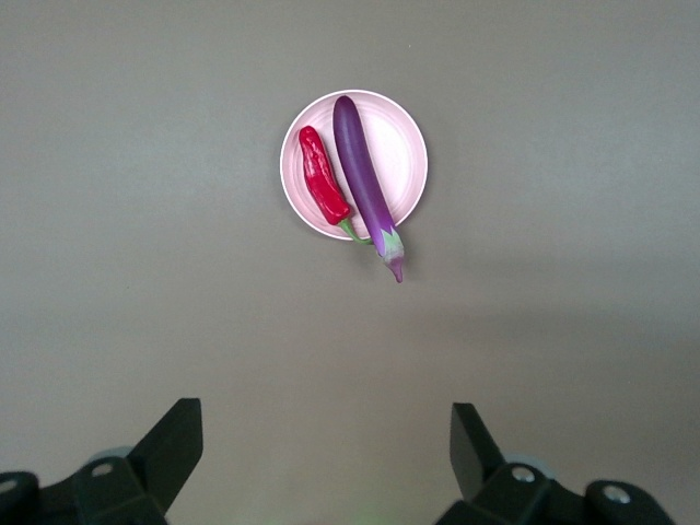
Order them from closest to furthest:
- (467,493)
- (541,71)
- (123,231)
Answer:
(467,493), (541,71), (123,231)

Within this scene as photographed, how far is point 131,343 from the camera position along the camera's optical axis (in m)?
0.64

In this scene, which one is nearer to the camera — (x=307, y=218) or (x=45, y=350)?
(x=307, y=218)

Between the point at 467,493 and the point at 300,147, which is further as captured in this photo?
the point at 300,147

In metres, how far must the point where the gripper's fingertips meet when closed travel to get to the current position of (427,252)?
0.47

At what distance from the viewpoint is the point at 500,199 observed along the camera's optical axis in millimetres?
598

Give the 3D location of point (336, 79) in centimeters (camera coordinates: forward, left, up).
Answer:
(58.0, 2.4, 25.8)

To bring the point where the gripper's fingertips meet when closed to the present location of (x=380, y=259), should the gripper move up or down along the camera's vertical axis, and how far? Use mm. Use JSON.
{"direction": "up", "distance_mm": 73}

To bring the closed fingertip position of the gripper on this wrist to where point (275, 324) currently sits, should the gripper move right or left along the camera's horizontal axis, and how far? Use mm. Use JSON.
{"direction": "left", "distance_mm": 107}

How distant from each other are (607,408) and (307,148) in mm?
586

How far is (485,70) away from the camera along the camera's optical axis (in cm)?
57.4

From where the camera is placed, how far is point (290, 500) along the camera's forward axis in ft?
2.21

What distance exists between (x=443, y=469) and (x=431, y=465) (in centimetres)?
2.0

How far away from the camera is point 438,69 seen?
0.57 metres

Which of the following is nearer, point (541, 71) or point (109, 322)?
point (541, 71)

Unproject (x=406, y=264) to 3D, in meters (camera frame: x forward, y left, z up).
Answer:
(0.615, -0.076, 0.004)

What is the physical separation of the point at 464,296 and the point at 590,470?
1.130 feet

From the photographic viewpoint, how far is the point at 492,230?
0.60m

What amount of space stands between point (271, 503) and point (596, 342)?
562 mm

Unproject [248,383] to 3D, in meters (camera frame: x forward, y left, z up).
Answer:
(0.647, 0.160, -0.178)

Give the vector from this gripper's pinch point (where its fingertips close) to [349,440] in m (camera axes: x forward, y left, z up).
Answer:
(0.492, -0.004, -0.207)

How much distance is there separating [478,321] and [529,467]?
0.54m

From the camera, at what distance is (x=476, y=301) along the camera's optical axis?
0.62 m

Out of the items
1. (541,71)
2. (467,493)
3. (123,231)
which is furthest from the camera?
(123,231)

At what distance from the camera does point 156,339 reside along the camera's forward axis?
64.0 cm

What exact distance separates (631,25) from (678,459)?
0.64 meters

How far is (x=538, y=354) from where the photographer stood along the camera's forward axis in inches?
24.76
